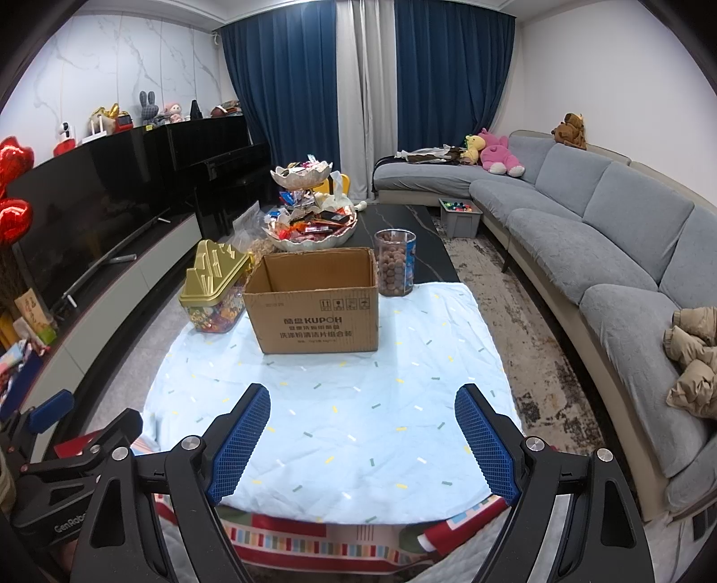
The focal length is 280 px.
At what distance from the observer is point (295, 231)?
76.6 centimetres

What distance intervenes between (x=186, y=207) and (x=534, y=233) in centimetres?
218.7

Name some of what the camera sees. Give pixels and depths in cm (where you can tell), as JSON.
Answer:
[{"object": "gold lid", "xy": [214, 287], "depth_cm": 54.4}, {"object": "grey sofa", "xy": [605, 251]}, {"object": "grey toy bin", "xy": [460, 218], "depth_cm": 176.2}, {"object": "light blue cloth", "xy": [350, 404], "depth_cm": 43.9}, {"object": "open brown cardboard box", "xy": [314, 305], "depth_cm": 45.4}]

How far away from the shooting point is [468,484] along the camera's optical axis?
0.311 metres

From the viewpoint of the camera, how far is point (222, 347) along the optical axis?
551 mm

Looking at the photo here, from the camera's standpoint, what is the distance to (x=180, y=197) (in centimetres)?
158.1

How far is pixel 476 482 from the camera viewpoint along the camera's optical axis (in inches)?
12.21

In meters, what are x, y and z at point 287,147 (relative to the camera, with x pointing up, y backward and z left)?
(1.659, -2.422, 0.769)

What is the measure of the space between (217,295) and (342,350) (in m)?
0.294

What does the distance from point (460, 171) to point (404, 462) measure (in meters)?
2.162

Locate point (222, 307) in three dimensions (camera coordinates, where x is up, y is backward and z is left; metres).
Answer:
(0.003, -0.569, 0.316)

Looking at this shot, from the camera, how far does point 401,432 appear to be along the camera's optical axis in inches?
15.44

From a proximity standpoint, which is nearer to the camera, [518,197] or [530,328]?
[530,328]

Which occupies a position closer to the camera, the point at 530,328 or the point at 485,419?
the point at 485,419

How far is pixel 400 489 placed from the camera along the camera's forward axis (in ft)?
1.044

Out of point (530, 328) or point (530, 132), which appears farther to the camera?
point (530, 132)

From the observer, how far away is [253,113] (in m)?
2.216

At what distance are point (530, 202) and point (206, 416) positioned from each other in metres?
1.782
